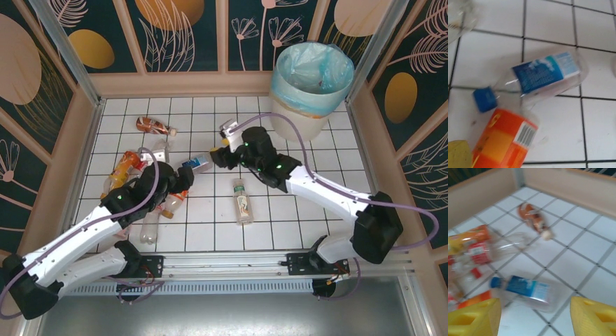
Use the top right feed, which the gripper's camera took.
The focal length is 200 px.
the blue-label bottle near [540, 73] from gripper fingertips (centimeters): 17.3
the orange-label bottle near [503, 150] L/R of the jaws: left
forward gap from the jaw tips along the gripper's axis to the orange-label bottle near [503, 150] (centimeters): 8.4
